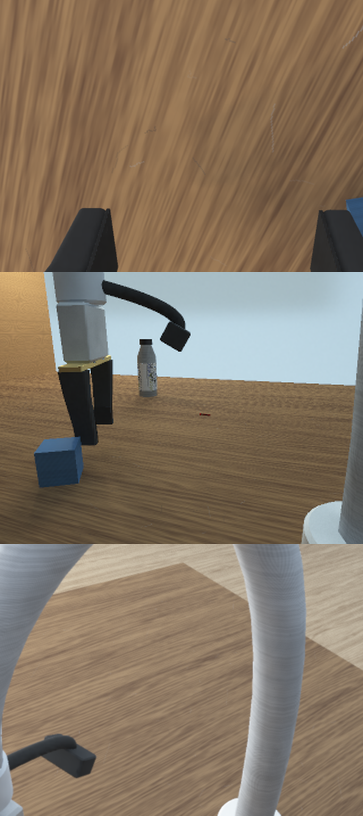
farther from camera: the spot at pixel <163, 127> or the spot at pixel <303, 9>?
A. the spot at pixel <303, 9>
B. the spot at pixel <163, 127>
B. the spot at pixel <163, 127>
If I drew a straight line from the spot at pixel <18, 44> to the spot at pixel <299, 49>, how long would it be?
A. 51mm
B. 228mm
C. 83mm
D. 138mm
C. 83mm
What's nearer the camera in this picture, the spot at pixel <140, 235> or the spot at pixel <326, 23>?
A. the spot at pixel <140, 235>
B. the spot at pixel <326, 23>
B. the spot at pixel <326, 23>
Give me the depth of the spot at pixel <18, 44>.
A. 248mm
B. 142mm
B. 142mm
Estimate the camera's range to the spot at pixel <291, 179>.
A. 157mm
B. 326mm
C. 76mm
A. 157mm
